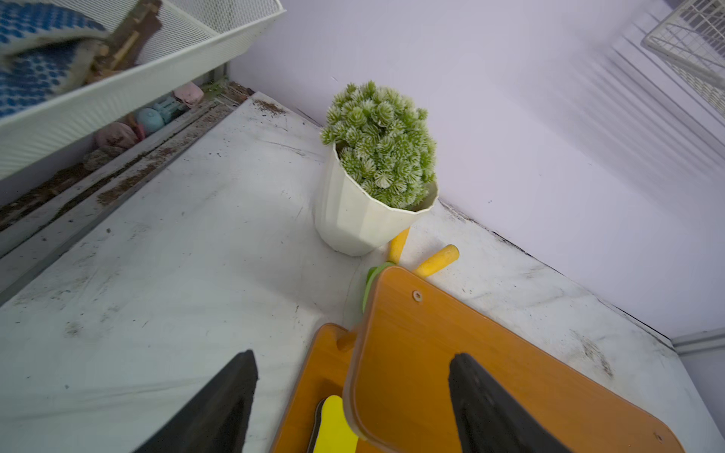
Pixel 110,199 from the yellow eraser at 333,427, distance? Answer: 0.313 m
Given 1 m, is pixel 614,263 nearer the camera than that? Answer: yes
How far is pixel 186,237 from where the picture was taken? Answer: 0.271 m
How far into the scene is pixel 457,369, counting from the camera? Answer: 0.093 m
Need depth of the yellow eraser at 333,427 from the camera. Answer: 0.213 m
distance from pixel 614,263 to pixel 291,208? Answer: 0.657 m
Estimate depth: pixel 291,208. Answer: 0.350 m
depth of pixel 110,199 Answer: 0.273 m
